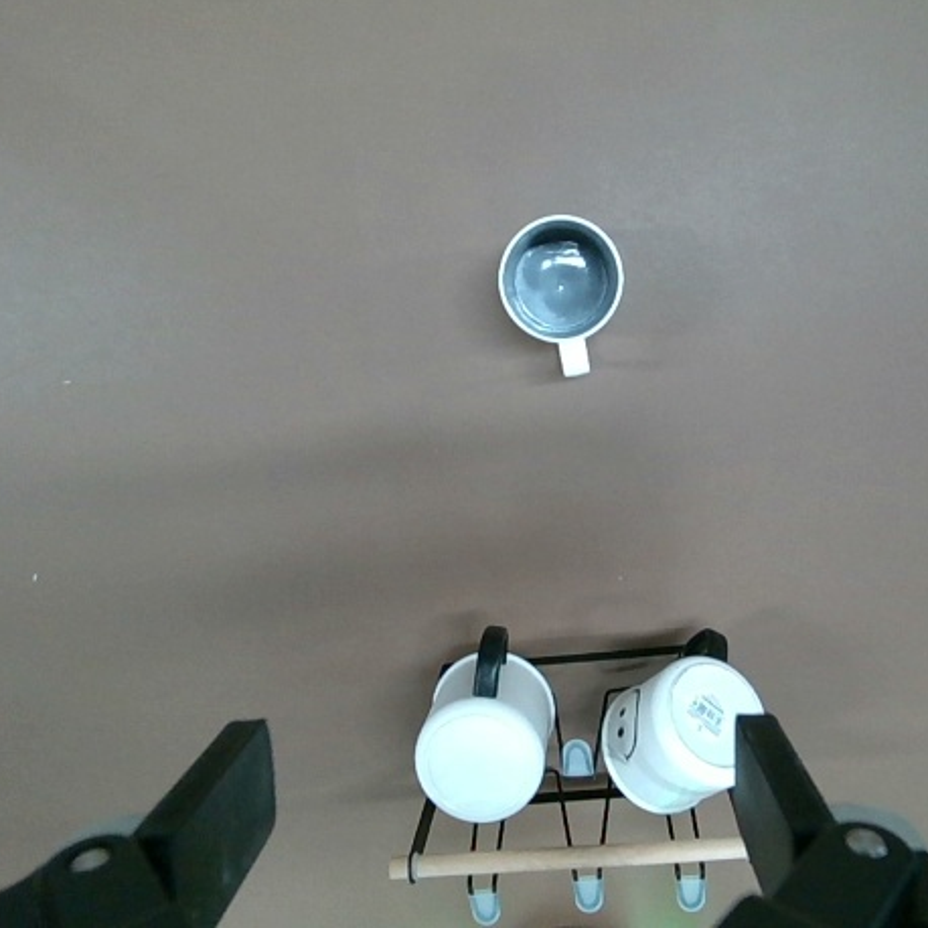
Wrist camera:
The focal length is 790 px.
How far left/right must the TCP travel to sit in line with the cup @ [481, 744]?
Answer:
3.5 centimeters to the left
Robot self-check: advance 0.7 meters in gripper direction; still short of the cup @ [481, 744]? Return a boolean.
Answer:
false
